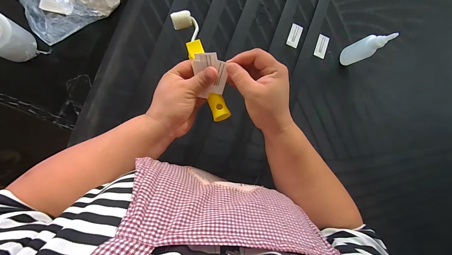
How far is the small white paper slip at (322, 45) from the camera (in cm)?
49.5
